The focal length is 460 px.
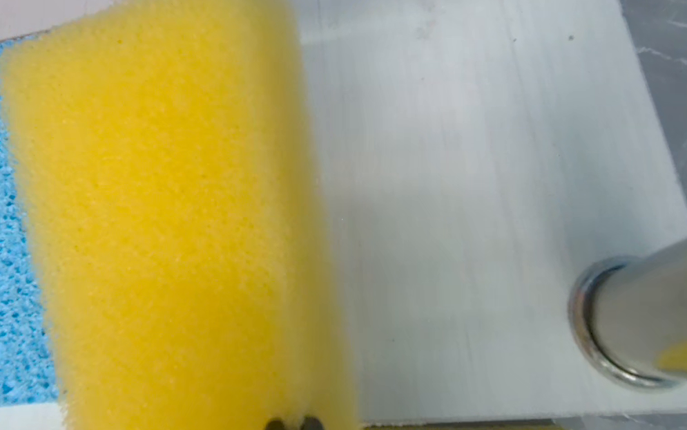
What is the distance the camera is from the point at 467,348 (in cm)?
13.5

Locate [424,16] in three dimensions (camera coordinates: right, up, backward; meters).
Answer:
(0.027, 0.066, -0.162)

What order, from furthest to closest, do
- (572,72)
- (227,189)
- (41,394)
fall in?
1. (572,72)
2. (41,394)
3. (227,189)

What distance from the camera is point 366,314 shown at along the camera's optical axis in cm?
14.0

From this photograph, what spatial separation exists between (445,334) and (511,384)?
2.0cm

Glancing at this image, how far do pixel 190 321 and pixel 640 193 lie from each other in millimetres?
126

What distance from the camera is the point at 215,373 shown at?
98 mm

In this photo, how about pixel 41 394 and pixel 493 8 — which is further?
pixel 493 8

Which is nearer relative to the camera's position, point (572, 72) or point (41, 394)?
point (41, 394)

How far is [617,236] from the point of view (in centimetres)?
13.9

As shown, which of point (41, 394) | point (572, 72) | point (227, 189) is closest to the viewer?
point (227, 189)

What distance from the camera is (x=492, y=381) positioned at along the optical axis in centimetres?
13.3

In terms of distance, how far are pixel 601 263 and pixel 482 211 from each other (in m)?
0.033

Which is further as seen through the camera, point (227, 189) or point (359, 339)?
point (359, 339)

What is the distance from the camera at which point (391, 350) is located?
5.38 inches

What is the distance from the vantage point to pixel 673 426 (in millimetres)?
186

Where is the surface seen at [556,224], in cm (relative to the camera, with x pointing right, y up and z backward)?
(6.0, -0.2, -14.1)

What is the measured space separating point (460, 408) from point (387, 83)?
94mm

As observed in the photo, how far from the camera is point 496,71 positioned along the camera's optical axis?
6.08 inches

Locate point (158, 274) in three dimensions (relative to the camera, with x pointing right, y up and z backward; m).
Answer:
(-0.041, -0.012, -0.100)

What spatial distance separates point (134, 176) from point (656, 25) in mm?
237

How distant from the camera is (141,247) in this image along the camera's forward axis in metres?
0.100
